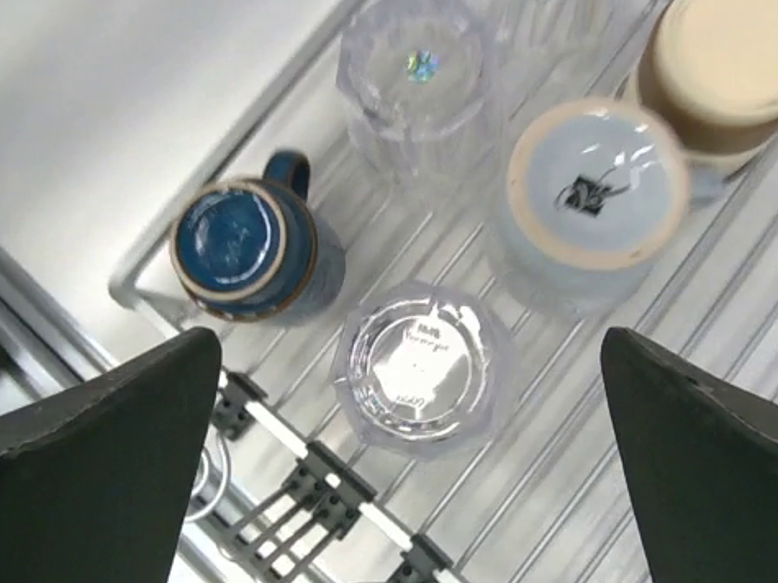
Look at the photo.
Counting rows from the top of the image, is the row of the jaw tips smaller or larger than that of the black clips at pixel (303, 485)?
smaller

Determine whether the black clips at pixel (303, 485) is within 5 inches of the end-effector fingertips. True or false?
false

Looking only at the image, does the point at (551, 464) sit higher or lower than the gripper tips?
lower

